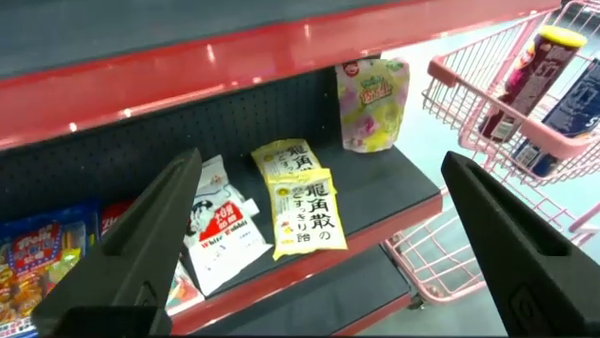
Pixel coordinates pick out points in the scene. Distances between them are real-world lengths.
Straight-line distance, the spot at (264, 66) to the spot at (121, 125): four hundred twenty-five millimetres.
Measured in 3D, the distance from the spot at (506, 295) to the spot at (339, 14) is two hundred forty-seven millimetres.
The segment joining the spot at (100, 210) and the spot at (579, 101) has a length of eight hundred sixty-seven millimetres.
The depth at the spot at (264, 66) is two hundred fifty-six millimetres.
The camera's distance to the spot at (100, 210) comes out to six hundred thirty millimetres.
